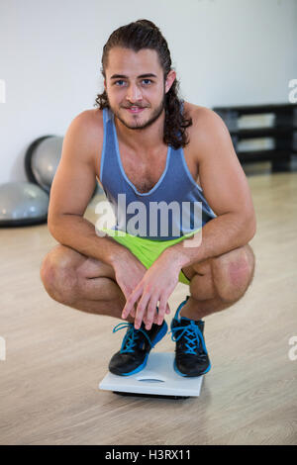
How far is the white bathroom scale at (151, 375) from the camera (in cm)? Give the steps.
Edges: (104, 376), (202, 381)
Actual span ≈ 25.0 cm
Span in pixels = √((202 - 104)² + (381 - 376)²) = 98 px
Focal length ≈ 550 px
Depth = focal length · actual span / span in pixels = 550 · 25.0 / 98 = 140.3 cm
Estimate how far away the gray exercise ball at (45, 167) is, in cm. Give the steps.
Edges: (59, 136), (42, 187)
Actual span ≈ 36.5 cm
Span in pixels = √((59 - 42)² + (187 - 136)²) = 54 px
Depth = focal length · actual span / span in pixels = 550 · 36.5 / 54 = 371.8 cm
